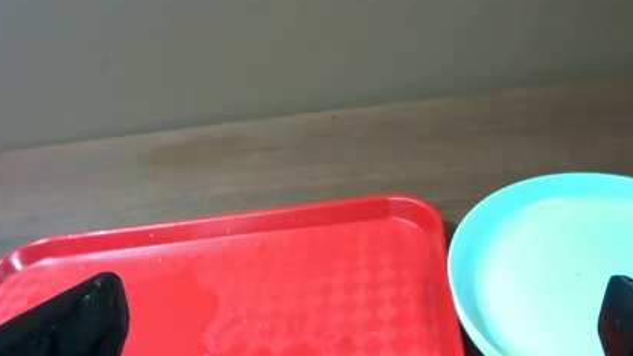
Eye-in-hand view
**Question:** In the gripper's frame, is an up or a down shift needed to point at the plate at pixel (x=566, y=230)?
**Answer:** Go down.

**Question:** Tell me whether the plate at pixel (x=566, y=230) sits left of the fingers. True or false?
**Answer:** false

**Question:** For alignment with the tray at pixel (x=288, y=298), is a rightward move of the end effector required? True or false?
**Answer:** false

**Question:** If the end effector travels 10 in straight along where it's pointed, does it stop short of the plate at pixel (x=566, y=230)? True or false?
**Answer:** false

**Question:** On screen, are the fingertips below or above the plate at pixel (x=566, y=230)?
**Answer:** In the picture, the fingertips are below the plate at pixel (x=566, y=230).

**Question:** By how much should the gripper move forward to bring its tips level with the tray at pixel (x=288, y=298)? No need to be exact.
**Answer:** Still 0.20 m.

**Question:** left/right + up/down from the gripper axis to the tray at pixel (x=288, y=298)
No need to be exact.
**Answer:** It's 0.06 m to the left and 0.20 m down in the gripper's frame.

